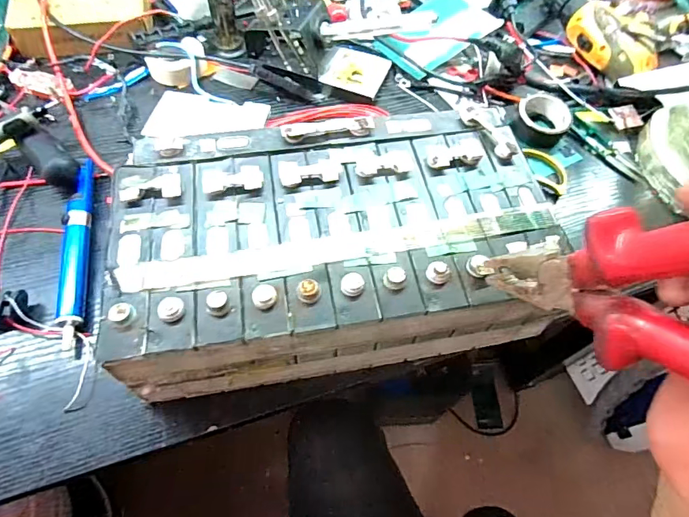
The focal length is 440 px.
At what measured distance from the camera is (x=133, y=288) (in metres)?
0.275

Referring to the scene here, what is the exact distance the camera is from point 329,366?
34.2 centimetres

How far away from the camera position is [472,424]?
105.5 centimetres

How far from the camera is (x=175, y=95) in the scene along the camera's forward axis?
0.481m

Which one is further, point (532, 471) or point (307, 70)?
point (532, 471)

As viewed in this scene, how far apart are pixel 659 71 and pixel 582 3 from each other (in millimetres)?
131

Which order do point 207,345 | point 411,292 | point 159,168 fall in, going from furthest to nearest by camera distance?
1. point 159,168
2. point 411,292
3. point 207,345

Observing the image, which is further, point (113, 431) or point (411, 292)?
point (113, 431)

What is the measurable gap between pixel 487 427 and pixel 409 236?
0.895 m

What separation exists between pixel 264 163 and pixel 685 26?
0.553 m

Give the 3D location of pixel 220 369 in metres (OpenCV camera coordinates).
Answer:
(-0.083, 0.074, 0.298)

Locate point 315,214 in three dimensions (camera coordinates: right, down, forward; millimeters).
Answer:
(-21, -31, 314)

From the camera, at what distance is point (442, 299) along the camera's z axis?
0.933 feet

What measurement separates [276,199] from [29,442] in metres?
0.248

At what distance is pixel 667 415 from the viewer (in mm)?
195

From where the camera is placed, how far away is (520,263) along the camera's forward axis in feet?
0.814

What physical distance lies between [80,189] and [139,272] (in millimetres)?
194

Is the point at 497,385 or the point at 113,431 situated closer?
the point at 113,431

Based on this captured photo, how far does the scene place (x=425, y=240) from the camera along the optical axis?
12.06 inches

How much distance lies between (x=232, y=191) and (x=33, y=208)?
0.823 feet

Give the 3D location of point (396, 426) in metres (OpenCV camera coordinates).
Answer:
(0.123, 0.398, 1.060)

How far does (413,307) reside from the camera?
281 millimetres

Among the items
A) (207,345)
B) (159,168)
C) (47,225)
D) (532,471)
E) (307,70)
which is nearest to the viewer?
(207,345)
